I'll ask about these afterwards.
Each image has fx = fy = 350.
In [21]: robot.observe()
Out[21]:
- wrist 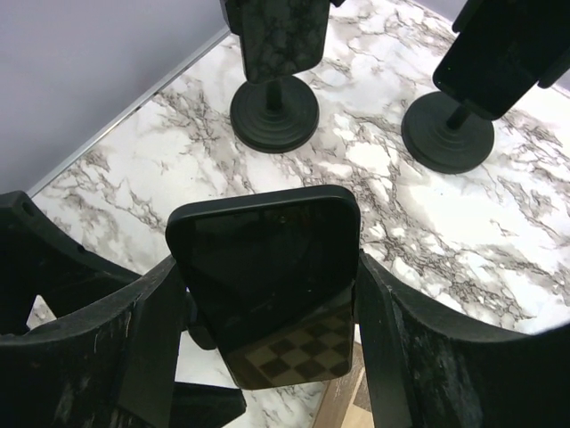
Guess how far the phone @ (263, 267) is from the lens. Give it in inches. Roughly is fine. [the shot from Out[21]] about 5 inches
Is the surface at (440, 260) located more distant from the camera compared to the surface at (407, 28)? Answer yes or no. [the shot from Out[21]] no
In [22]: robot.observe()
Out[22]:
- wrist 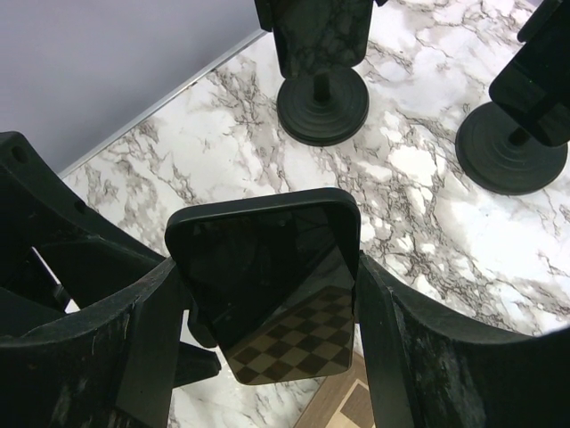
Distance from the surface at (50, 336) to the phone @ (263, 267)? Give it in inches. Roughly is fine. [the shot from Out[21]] about 3 inches
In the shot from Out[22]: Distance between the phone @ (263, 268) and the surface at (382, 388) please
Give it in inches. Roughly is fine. about 2 inches
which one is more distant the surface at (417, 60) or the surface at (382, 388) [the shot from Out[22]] the surface at (417, 60)
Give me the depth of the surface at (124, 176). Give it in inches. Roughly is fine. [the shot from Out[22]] about 17 inches
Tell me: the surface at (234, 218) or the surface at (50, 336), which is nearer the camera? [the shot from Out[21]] the surface at (50, 336)
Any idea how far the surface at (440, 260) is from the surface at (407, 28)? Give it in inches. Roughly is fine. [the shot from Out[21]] about 13 inches
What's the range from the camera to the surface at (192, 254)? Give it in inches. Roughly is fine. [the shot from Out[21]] about 5 inches
